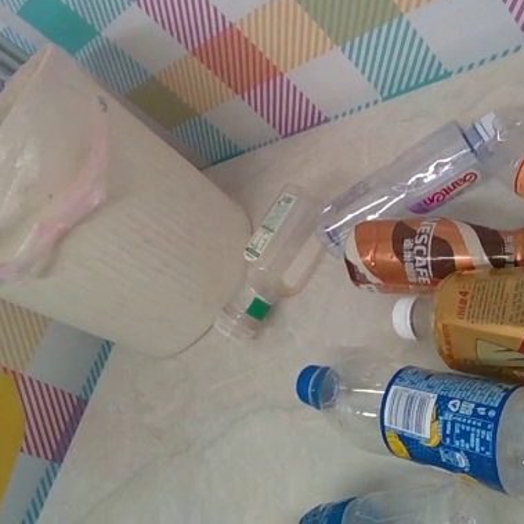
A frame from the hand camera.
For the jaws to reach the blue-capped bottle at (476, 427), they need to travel 10.2 cm right, 16.6 cm down and 13.5 cm forward.
